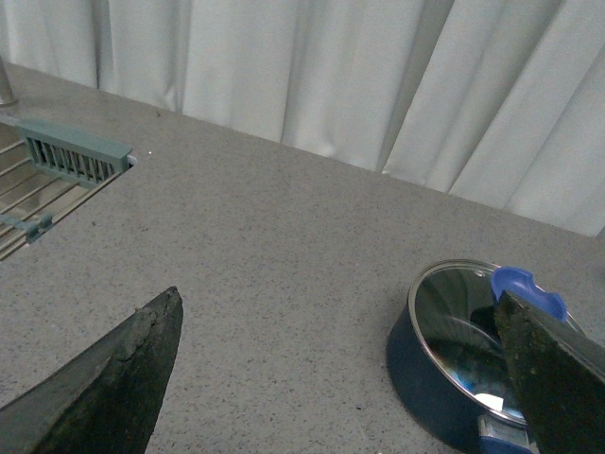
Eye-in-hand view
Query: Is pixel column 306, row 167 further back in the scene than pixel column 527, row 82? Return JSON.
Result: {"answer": true}
